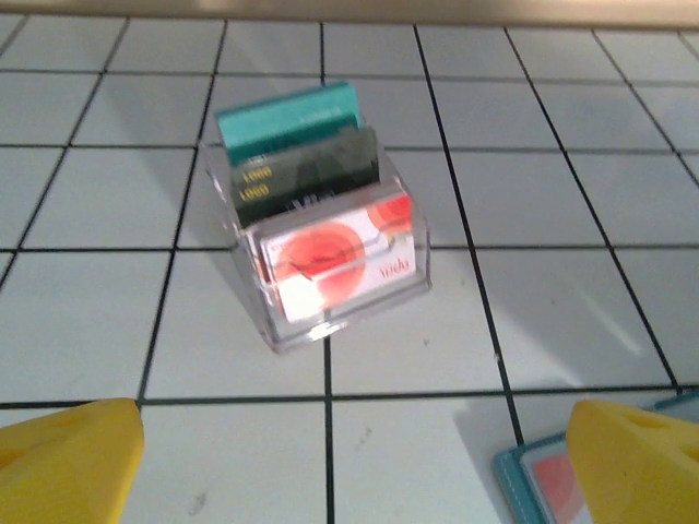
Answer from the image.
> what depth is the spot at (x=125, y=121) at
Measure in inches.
~13.9 inches
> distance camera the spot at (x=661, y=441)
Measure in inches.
~2.8 inches
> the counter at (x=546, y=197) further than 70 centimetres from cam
no
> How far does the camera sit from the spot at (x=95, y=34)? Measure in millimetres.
~424 millimetres
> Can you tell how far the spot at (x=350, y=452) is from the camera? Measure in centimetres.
~21.7 centimetres
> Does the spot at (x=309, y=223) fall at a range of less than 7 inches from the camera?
no
